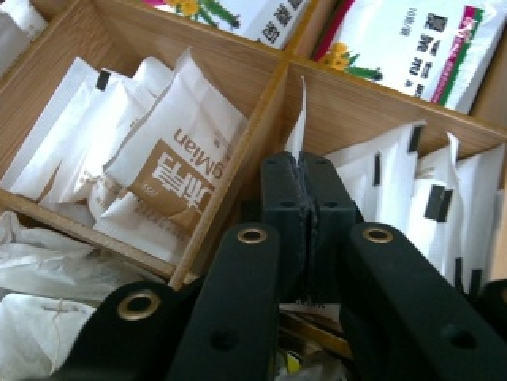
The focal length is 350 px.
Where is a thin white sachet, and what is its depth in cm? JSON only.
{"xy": [436, 211], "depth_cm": 9.4}
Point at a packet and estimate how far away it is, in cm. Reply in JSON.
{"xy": [167, 162], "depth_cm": 10.6}
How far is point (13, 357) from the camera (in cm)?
8.2
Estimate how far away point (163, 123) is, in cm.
10.6
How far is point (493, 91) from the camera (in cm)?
12.0
